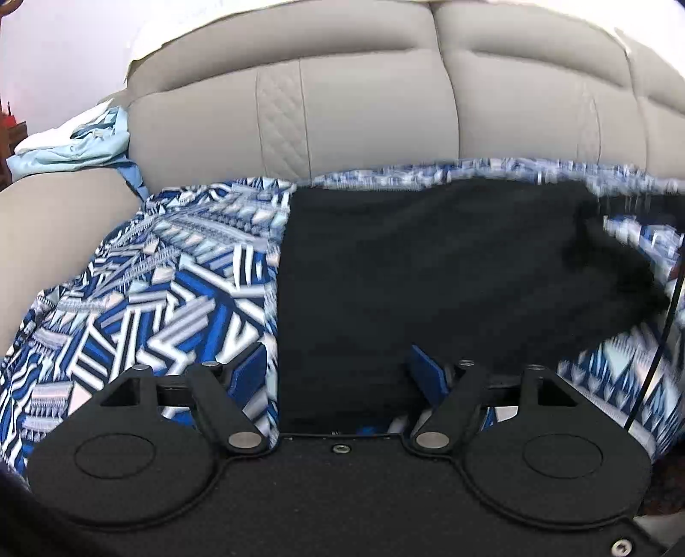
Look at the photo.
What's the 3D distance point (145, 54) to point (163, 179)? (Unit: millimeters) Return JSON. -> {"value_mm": 295}
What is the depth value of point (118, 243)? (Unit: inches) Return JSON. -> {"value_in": 15.5}
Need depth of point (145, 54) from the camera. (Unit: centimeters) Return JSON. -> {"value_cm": 46.3}
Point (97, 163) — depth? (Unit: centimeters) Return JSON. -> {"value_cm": 45.3}
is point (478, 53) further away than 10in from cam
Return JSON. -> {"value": true}
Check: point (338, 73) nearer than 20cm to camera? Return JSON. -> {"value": false}
